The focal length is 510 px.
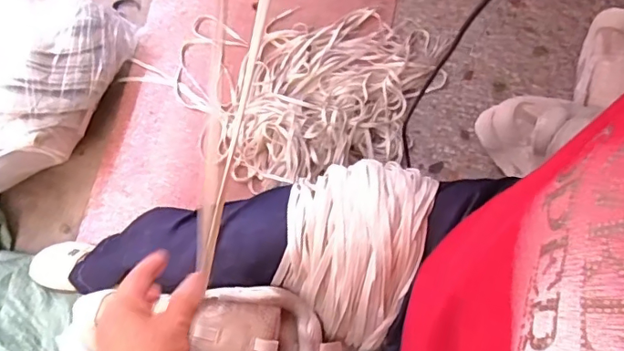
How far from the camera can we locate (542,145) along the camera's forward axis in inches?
33.90

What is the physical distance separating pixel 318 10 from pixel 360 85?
211 millimetres

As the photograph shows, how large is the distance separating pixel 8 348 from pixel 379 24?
0.911 m

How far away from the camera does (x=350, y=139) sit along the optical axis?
933 mm

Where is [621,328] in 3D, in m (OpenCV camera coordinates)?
(0.102, 0.051, 0.173)

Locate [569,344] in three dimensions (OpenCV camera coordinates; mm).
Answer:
(91, 60, 184)

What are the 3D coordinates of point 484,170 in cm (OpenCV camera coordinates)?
(32.7, -1.0, 98.9)

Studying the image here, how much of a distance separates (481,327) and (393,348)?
18.8cm

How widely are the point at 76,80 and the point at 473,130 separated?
735mm

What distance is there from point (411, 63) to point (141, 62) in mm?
535

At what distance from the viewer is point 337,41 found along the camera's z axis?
40.71 inches

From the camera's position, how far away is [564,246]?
20.0 centimetres

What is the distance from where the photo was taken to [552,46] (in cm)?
107.7

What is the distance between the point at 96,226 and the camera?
90.2 centimetres

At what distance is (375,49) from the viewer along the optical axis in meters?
1.035

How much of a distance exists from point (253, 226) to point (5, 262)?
620 mm

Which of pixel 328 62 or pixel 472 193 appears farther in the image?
pixel 328 62

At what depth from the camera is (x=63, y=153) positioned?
0.872 metres

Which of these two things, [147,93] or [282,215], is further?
[147,93]

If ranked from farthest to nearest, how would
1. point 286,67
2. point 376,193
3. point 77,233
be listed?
point 286,67 > point 77,233 > point 376,193

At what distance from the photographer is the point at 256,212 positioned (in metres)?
0.487

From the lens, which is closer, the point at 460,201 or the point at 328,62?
the point at 460,201

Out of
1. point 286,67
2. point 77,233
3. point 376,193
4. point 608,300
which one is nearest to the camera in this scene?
point 608,300
